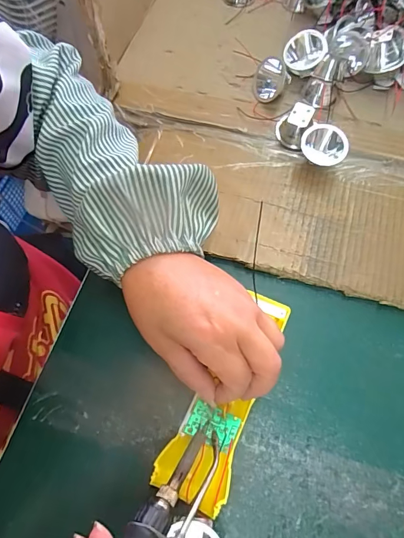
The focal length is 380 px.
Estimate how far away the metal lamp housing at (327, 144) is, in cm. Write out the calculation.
Opposite edges: (300, 144), (349, 144)
Physical size ≈ 4.8 cm
Size in pixels = 349 − 300 = 49 px
Depth = focal length × physical size ÷ size in pixels = 380 × 4.8 ÷ 49 = 37.2 cm
